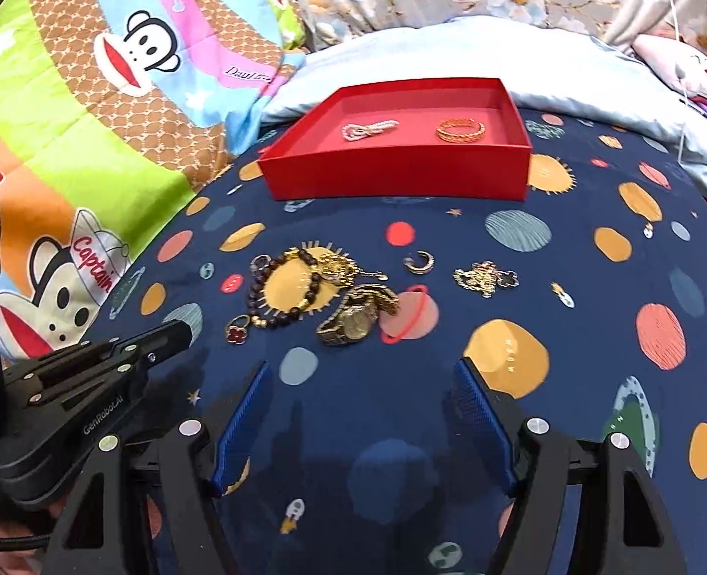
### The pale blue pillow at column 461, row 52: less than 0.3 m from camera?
no

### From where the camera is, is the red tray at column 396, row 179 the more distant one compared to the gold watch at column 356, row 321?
yes

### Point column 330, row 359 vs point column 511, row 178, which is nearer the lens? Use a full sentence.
Between point column 511, row 178 and point column 330, row 359, the nearer to the camera turns out to be point column 330, row 359.

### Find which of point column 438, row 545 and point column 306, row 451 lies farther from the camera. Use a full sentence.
Between point column 438, row 545 and point column 306, row 451, the greater distance from the camera belongs to point column 306, row 451.

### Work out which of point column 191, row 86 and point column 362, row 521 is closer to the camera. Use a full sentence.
In this photo, of point column 191, row 86 and point column 362, row 521, the one closer to the camera is point column 362, row 521.

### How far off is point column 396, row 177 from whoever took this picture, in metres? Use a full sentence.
The depth at point column 396, row 177 is 0.240 m.

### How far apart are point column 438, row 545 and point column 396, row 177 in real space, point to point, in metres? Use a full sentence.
The straight-line distance between point column 438, row 545 and point column 396, row 177 is 0.249 m.

